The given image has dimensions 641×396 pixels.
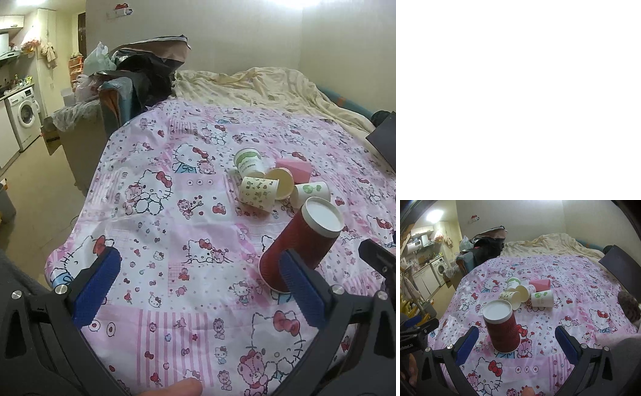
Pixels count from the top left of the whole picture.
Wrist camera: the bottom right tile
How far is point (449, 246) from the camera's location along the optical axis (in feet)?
6.80

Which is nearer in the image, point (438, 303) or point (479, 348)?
point (479, 348)

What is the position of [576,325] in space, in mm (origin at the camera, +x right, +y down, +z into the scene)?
(200, 85, 254)

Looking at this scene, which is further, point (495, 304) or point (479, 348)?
point (479, 348)

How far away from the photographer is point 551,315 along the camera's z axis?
321mm

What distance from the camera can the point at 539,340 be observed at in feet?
0.79

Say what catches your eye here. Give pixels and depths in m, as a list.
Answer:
- bed (551, 244): 1.201 m
- bench (573, 308): 0.312 m

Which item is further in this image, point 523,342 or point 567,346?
point 523,342

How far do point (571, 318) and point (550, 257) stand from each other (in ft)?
2.43

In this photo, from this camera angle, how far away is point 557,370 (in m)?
0.16

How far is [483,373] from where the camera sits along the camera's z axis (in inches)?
6.76

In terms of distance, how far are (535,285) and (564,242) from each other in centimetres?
132.6

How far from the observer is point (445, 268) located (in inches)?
86.48

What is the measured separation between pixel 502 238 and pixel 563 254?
0.85 m

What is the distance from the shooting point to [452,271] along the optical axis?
2.530 ft

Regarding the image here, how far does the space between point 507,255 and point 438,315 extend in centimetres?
144.7

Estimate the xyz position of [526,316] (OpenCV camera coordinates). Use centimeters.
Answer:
(3.5, 5.9, 33.3)

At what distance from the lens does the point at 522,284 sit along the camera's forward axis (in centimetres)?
48.9
